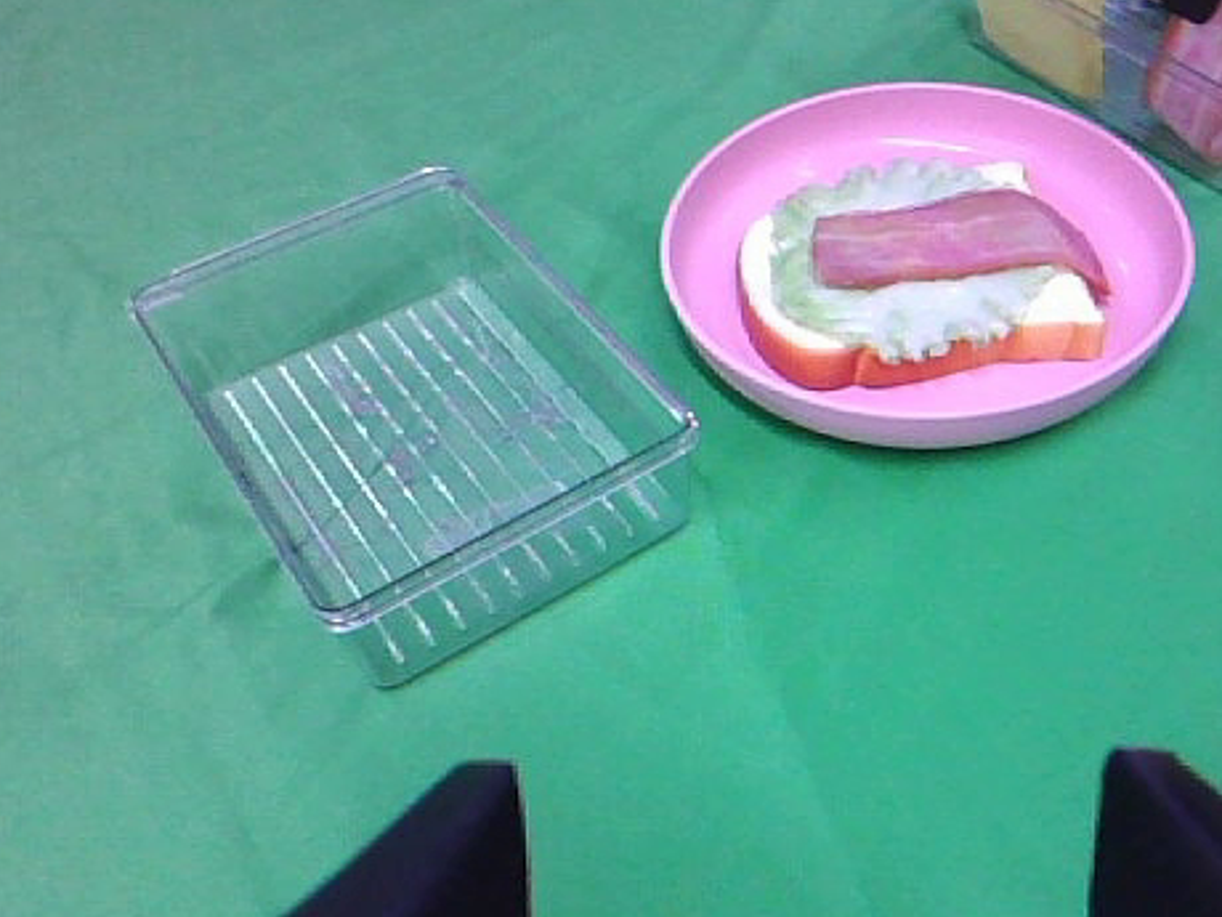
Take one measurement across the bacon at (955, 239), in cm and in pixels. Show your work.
Physical size: about 11.0 cm
Edges: (814, 233), (1090, 245)
Apparent size = sqrt((1090 - 814)^2 + (245 - 233)^2) = 276 px
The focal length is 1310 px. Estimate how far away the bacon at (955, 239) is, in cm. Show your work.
Depth = focal length * physical size / apparent size = 1310 * 11.0 / 276 = 52.2 cm
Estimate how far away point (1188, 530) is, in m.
0.46
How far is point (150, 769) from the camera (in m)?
0.41
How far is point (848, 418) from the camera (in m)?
0.47
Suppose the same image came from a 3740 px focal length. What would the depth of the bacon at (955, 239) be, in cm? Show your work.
Depth = focal length * physical size / apparent size = 3740 * 11.0 / 276 = 149.1 cm
